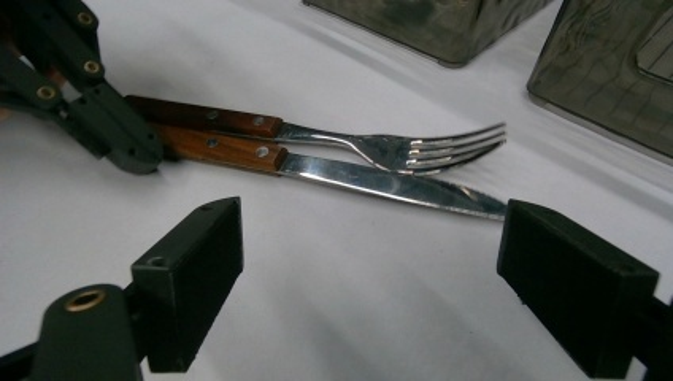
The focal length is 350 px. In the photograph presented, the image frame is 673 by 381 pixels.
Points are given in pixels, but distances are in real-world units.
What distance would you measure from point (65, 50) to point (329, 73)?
127mm

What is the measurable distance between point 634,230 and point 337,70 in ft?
0.538

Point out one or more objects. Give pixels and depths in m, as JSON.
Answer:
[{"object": "fork", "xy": [381, 143], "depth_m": 0.164}]

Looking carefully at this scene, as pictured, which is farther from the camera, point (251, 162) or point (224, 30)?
point (224, 30)

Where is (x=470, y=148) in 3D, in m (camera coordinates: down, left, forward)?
(-0.020, -0.063, 0.161)

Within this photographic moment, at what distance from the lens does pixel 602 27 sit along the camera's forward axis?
0.140 m

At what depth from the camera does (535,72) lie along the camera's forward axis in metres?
0.171

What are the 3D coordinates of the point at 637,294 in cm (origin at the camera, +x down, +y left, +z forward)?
(1.8, -5.4, 6.1)

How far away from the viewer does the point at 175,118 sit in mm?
177

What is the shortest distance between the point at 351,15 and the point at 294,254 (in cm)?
17.7

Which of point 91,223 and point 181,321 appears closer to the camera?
point 181,321

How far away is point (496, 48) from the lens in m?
0.211

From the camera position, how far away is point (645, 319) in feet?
0.198

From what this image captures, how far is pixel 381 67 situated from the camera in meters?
0.207

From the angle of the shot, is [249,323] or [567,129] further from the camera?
[567,129]

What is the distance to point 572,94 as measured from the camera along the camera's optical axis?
16.3cm

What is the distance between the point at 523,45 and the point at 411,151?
119mm

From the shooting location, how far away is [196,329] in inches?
2.69
